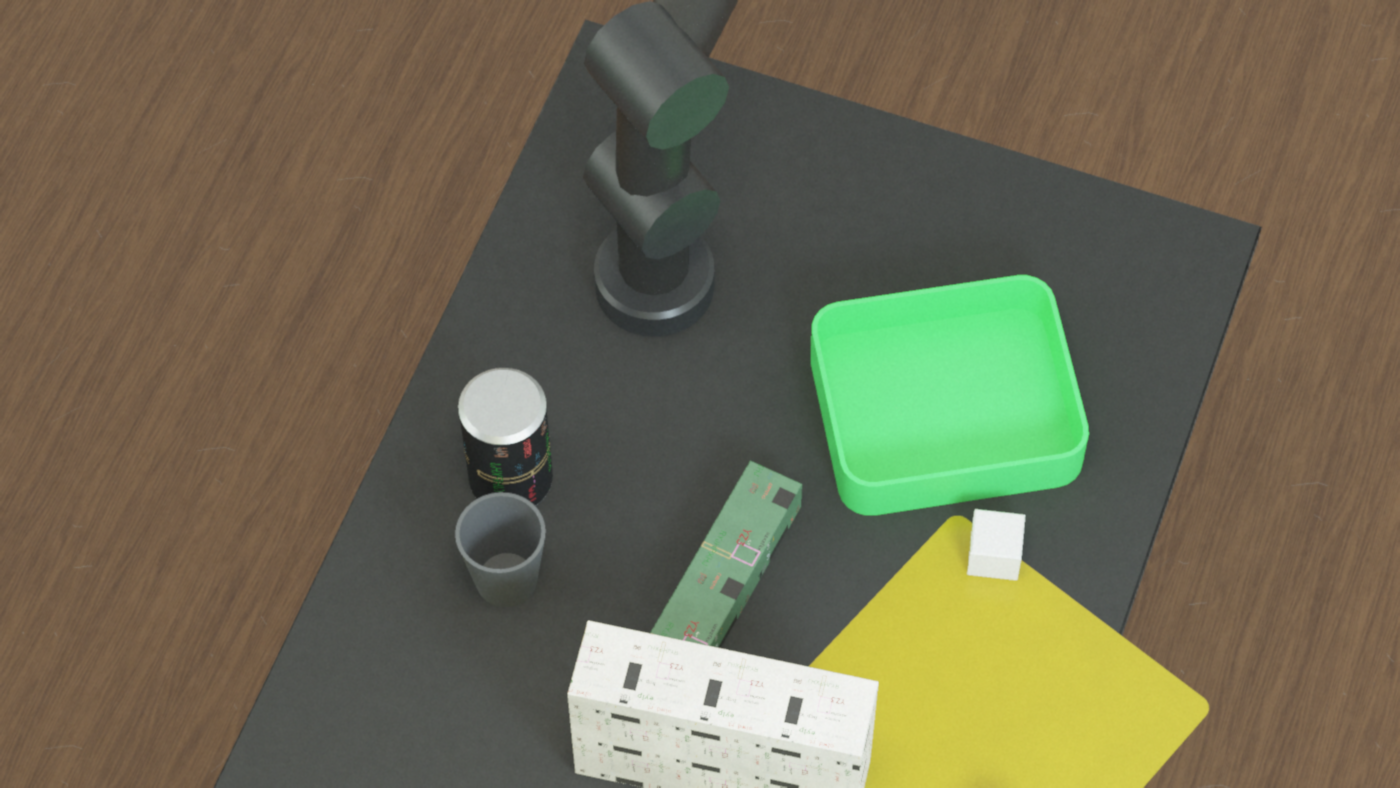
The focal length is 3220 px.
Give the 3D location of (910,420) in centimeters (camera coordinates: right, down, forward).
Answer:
(16.7, 2.1, 255.7)

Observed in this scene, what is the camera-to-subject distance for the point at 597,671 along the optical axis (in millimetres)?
2294

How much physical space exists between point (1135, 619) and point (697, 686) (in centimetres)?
106.7

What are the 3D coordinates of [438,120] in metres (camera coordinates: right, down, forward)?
(-0.289, -0.302, 3.562)

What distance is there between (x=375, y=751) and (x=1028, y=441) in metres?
0.568

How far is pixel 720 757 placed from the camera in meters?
2.322

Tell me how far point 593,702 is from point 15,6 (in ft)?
5.437

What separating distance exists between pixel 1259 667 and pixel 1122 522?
2.540ft

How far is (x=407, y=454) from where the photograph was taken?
2548 mm

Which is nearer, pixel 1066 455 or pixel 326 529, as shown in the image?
pixel 1066 455

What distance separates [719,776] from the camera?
235.3cm

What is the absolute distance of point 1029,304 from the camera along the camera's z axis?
259.8cm

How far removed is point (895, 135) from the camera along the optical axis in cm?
269.4

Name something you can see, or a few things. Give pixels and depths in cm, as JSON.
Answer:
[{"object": "cup", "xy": [502, 546], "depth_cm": 249.2}]

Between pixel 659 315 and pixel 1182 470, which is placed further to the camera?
pixel 1182 470

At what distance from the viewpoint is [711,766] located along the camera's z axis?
234.1 centimetres

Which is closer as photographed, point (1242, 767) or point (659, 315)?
point (659, 315)

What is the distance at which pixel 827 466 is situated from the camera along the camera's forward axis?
8.335 feet
